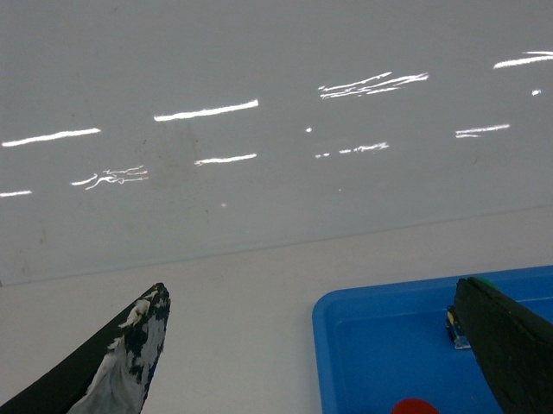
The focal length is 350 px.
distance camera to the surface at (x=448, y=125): 50.6cm.
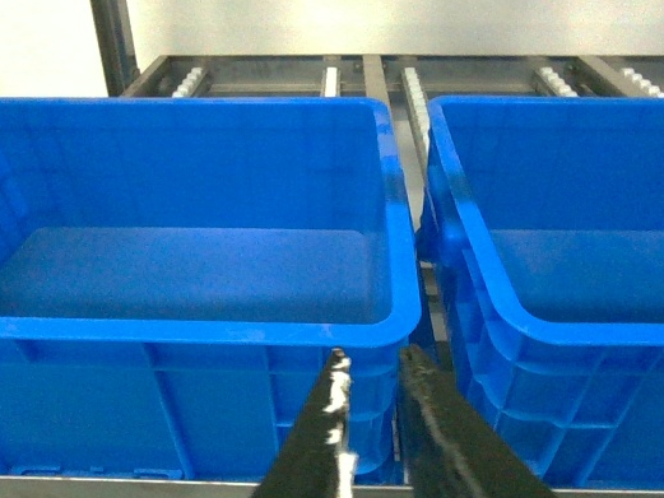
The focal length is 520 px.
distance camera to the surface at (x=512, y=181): 55.0cm.
